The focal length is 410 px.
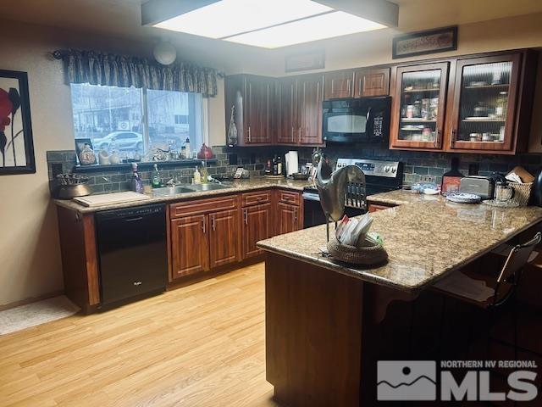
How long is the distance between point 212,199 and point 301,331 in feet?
6.84

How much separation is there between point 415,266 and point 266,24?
189 centimetres

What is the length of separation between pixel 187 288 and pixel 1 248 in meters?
1.55

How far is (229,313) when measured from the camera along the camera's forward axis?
3266 millimetres

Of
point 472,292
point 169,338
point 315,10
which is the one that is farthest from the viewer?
point 169,338

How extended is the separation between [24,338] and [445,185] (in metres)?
3.51

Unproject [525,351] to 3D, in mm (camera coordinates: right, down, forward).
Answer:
(1644, 954, 2629)

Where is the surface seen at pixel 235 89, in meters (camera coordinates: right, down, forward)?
(-0.39, -1.27, 4.55)

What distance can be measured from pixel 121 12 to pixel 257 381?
260 cm

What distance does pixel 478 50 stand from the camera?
10.6ft

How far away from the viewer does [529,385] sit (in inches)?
93.4

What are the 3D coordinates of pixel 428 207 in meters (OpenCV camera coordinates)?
(1.16, 0.03, 3.02)

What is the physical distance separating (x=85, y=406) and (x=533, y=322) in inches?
122

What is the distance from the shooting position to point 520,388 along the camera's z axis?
2340 mm

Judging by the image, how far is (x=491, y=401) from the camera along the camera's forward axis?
2244 millimetres

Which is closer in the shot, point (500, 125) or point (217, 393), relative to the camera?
point (217, 393)

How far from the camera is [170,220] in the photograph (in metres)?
3.59

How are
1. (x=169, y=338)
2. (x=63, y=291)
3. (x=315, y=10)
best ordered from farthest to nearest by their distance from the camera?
1. (x=63, y=291)
2. (x=169, y=338)
3. (x=315, y=10)

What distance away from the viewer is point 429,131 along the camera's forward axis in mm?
3514

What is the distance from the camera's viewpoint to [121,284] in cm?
335

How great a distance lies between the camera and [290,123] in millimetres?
4676

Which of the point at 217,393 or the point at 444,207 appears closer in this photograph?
the point at 217,393

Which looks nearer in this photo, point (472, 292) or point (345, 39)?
point (472, 292)
